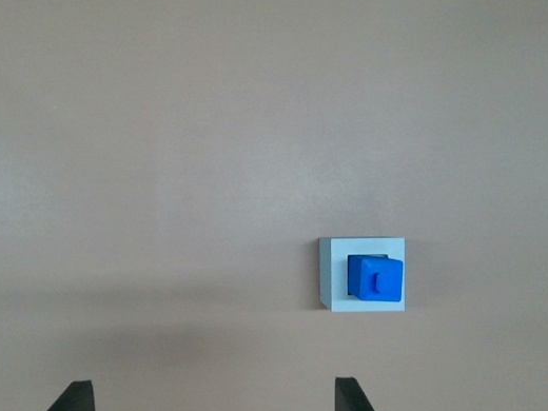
the small bright-blue plastic block at pixel (373, 275) measured width	6.1 centimeters
